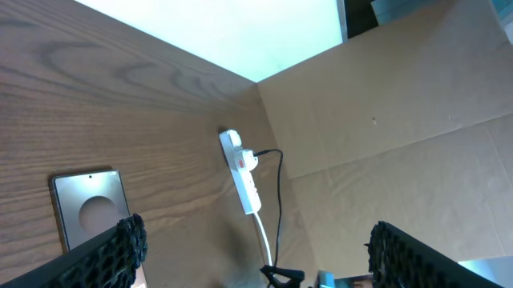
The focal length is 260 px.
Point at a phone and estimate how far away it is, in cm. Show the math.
Pixel: (91, 205)
Edge pixels: (57, 214), (125, 197)
Span in pixels = sqrt((125 - 57)**2 + (214 - 197)**2) = 70 px
Actual span ~ 8.0 cm
Distance = focal length * actual span / span in pixels = 260 * 8.0 / 70 = 29.7 cm
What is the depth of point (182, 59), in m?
0.597
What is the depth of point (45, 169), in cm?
26.7
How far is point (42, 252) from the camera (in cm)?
24.3
